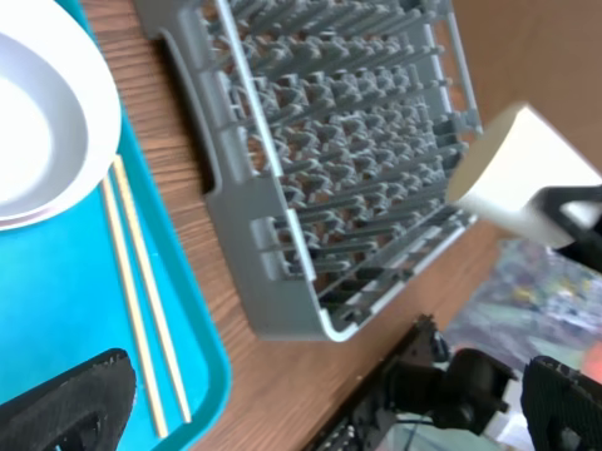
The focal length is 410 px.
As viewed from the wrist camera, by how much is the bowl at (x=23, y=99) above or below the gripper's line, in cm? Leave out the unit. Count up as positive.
2.7
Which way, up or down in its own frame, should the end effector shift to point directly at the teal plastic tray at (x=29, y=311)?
down
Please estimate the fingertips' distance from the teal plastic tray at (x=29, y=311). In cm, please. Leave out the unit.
28.8
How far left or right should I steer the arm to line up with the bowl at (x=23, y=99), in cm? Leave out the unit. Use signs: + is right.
-21.9
